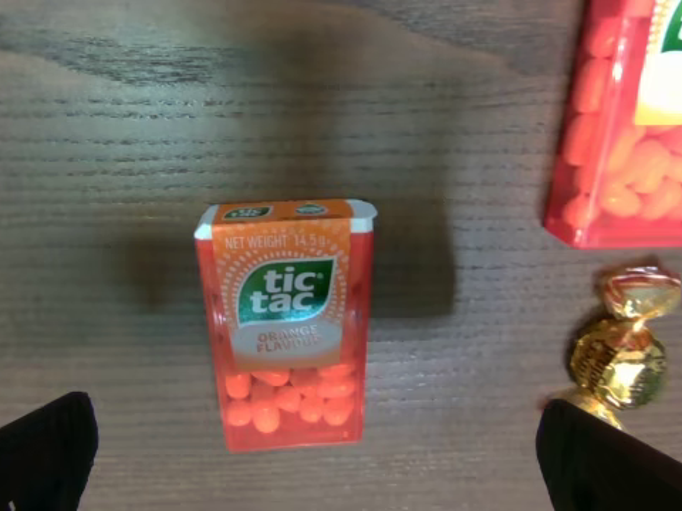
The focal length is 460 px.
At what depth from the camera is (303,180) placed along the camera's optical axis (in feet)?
0.35

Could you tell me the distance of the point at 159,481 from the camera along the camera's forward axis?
134 millimetres

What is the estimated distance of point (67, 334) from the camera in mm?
112

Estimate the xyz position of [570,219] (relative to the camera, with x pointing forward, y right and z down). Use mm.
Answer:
(110, 52, -8)

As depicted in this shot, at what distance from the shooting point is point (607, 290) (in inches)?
4.96

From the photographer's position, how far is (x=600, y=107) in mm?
99

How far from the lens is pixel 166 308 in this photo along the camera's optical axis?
11.3 cm

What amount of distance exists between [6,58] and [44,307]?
5.7cm

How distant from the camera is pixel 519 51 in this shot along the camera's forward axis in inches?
4.01

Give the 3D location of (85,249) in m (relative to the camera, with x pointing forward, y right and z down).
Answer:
(0.105, -0.061, -0.002)

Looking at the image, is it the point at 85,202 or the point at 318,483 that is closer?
the point at 85,202

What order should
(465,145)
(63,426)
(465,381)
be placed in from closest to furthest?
(63,426) → (465,145) → (465,381)

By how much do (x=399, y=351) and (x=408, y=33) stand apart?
0.08 m

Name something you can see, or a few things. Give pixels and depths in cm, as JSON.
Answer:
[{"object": "orange candy box", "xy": [289, 325], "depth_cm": 10.3}, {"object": "tabletop", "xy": [33, 213], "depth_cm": 10.0}, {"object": "gold wrapped candy", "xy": [623, 342], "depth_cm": 12.5}]

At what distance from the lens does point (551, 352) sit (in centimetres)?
13.4

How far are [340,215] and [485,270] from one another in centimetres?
4.5

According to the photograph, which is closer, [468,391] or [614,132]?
[614,132]

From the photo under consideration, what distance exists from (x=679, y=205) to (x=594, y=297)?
0.03 meters
